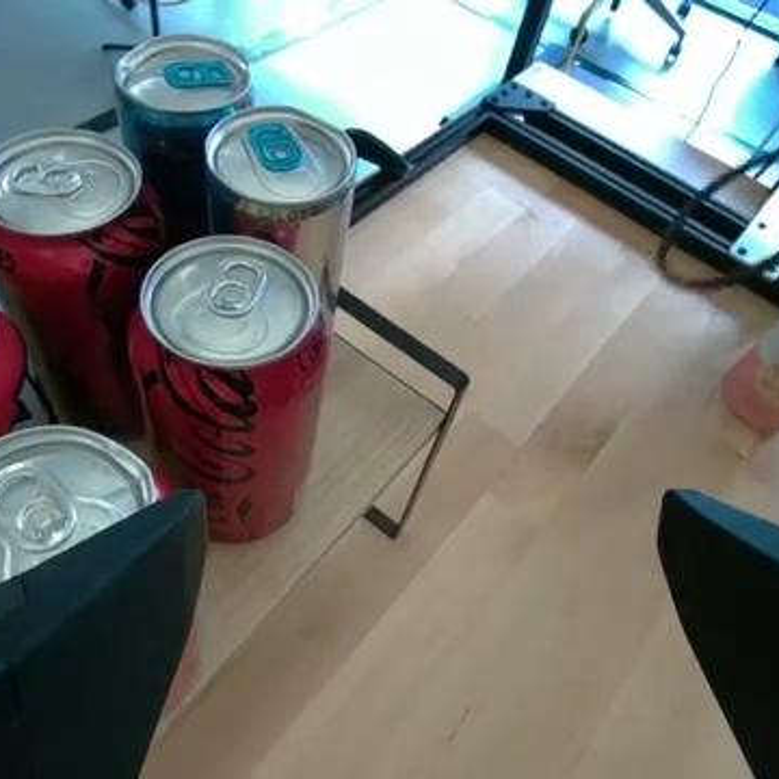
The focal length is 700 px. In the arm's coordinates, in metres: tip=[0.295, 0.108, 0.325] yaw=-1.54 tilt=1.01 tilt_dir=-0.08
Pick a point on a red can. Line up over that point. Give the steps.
Red can: pixel (55, 483)
Going straight down, the gripper lands: below the picture
Error right in the picture ≈ -0.078 m
Error up in the picture ≈ 0.038 m
Picture right, in the arm's axes = (cos(yaw), sin(yaw)) = (cos(-1.54), sin(-1.54)) = (0.031, -1.000)
Picture up, in the arm's axes = (-sin(yaw), cos(yaw)) = (1.000, 0.031)
Move = error right × picture right + error up × picture up = -0.078 × (0.031, -1.000) + 0.038 × (1.000, 0.031) = (0.036, 0.079) m
Target = tip + move = (0.295, 0.108) + (0.036, 0.079) = (0.331, 0.187) m
Length of the move = √(0.036² + 0.079²) = 0.087 m
Lined up to begin with (within 0.02 m)? 0.087 ≥ 0.02, so no
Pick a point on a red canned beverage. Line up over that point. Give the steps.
Red canned beverage: pixel (228, 334)
Going straight down, the gripper lands: below the picture
Error right in the picture ≈ -0.040 m
Error up in the picture ≈ 0.091 m
Picture right, in the arm's axes = (cos(yaw), sin(yaw)) = (cos(-1.54), sin(-1.54)) = (0.031, -1.000)
Picture up, in the arm's axes = (-sin(yaw), cos(yaw)) = (1.000, 0.031)
Move = error right × picture right + error up × picture up = -0.040 × (0.031, -1.000) + 0.091 × (1.000, 0.031) = (0.090, 0.043) m
Target = tip + move = (0.295, 0.108) + (0.090, 0.043) = (0.385, 0.151) m
Length of the move = √(0.090² + 0.043²) = 0.100 m
Lined up to begin with (within 0.02 m)? 0.100 ≥ 0.02, so no
